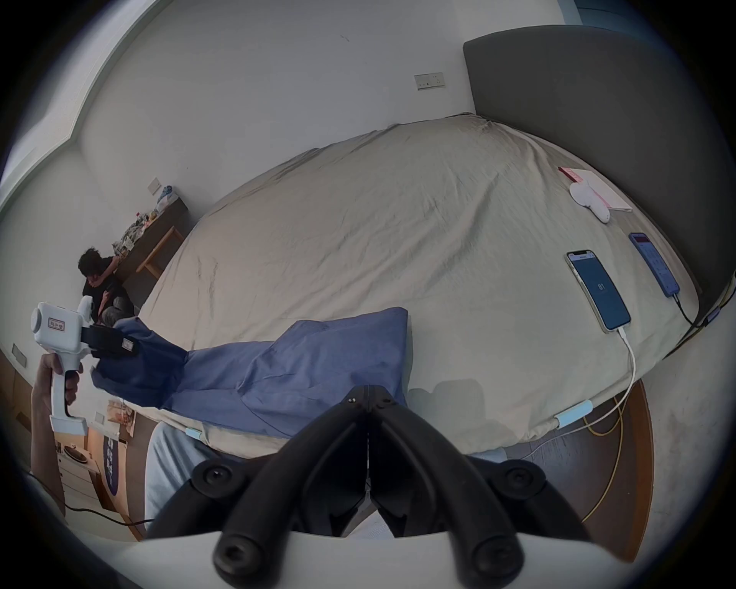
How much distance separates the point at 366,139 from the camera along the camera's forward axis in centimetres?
96.6

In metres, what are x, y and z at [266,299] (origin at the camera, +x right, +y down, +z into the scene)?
(-0.193, 0.009, 0.387)

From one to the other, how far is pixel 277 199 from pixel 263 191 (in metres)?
0.248

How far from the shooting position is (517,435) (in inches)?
5.84

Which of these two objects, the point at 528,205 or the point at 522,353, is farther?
the point at 528,205

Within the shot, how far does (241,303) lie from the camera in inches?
16.12

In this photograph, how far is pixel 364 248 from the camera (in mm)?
390

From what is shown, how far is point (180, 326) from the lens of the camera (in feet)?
1.491

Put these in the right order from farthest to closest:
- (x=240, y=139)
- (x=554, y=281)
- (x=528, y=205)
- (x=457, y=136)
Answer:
(x=240, y=139), (x=457, y=136), (x=528, y=205), (x=554, y=281)

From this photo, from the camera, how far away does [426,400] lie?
21.2 cm

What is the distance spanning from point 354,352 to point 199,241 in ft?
3.496

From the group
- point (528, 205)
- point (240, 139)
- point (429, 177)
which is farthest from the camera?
point (240, 139)

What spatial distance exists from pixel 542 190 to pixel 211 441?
0.810 m

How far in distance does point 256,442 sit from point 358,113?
147.3cm

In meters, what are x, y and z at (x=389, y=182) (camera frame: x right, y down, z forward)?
(0.057, -0.304, 0.538)

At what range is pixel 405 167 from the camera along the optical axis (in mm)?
575

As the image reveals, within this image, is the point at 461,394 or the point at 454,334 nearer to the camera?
the point at 461,394

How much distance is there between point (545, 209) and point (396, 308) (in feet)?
1.246

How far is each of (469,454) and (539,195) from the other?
50.4cm

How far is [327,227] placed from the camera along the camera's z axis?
478mm

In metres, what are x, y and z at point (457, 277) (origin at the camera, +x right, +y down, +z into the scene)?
(0.127, -0.025, 0.295)

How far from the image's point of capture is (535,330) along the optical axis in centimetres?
21.4

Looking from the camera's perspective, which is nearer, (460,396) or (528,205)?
(460,396)
